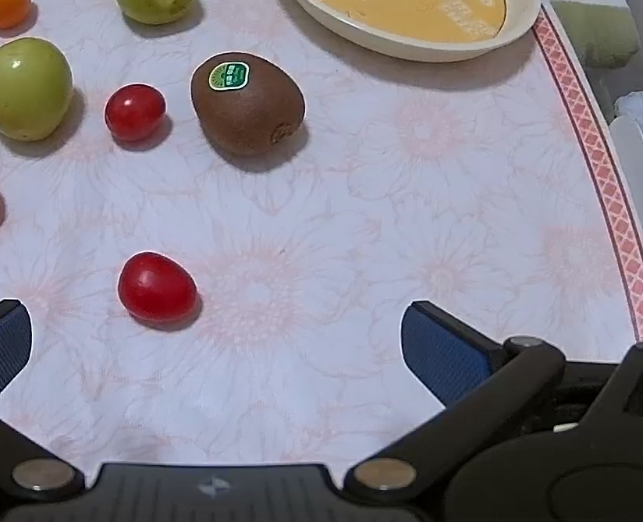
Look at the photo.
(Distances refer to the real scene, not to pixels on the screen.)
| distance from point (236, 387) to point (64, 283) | 10 cm |
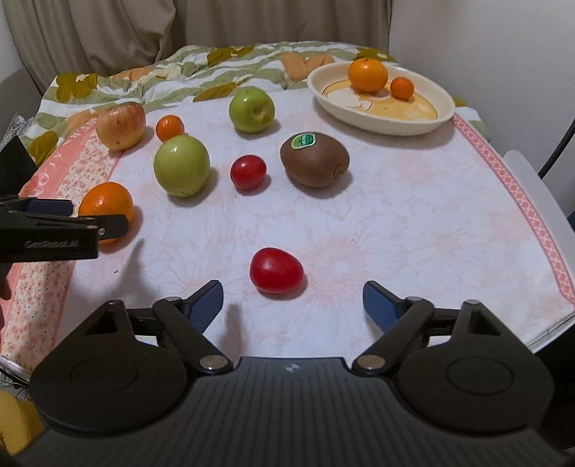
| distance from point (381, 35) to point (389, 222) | 141 cm |
